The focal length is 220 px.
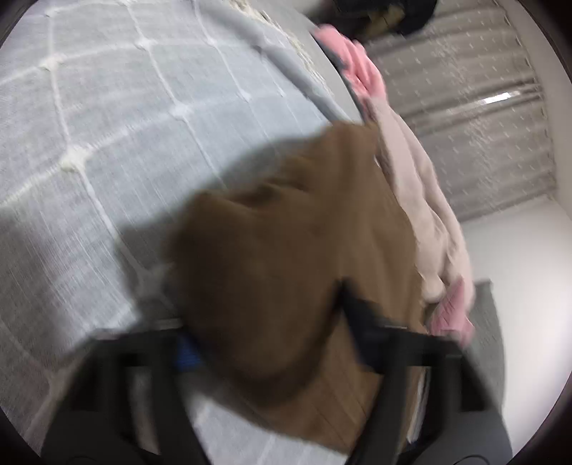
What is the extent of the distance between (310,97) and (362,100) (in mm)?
446

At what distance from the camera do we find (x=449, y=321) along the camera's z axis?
0.613 m

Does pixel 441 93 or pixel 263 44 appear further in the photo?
pixel 441 93

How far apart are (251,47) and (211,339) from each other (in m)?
0.269

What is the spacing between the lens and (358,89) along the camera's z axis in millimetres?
572

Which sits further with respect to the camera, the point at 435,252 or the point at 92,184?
the point at 435,252

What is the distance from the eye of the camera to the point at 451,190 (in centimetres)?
157.0

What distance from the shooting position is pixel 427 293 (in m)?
0.633

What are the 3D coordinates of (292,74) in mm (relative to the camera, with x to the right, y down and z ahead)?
(16, -193, 225)

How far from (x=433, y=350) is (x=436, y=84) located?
2.025m

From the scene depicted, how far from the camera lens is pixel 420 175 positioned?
0.702m

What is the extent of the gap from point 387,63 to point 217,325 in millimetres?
2014

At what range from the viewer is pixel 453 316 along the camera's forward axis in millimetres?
614

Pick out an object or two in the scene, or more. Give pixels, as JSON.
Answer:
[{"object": "light blue checked bedspread", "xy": [107, 143]}, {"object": "large brown knitted garment", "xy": [286, 250]}]

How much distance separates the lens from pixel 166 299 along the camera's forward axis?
0.097 metres

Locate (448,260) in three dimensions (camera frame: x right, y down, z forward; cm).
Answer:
(64.1, 11.5, 64.7)

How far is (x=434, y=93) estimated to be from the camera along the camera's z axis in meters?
1.191

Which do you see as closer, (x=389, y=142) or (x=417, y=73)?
(x=389, y=142)
